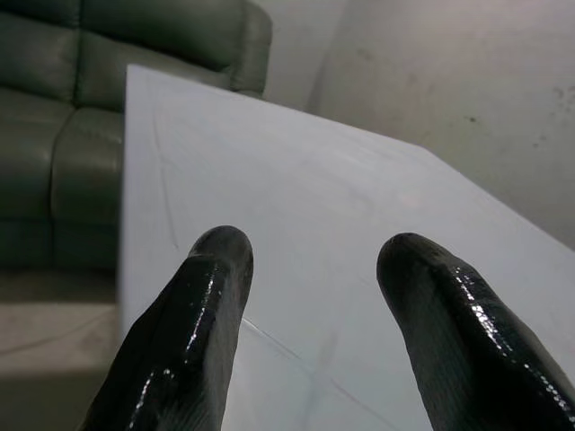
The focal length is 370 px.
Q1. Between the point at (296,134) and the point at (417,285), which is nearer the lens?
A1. The point at (417,285)

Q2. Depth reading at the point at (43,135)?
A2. 84.4 cm

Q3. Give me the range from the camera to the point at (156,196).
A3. 29.7 cm

